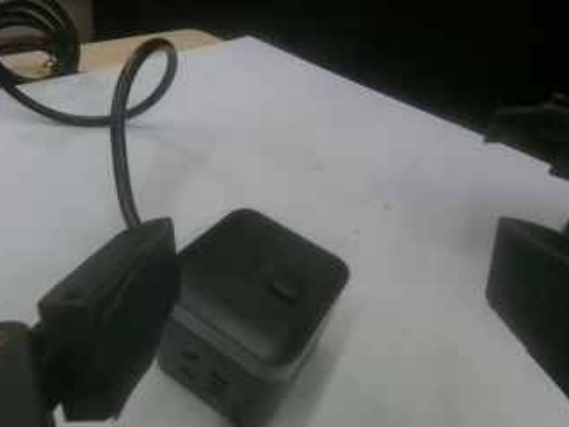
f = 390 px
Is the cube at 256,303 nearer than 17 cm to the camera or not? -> yes
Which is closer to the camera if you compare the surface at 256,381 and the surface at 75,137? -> the surface at 256,381
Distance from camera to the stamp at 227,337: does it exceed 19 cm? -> not in view
